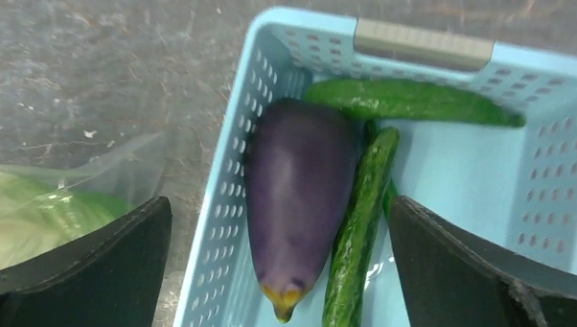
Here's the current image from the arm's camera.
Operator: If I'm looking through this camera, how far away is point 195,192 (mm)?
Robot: Approximately 339 millimetres.
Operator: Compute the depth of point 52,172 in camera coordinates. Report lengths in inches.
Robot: Approximately 14.1 inches.
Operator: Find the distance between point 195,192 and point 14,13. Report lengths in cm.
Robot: Approximately 24.7 centimetres.
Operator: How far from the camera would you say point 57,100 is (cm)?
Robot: Approximately 36.5 centimetres.
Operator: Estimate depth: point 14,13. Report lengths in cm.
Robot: Approximately 38.1 centimetres.
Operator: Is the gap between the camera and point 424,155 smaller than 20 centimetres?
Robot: No.
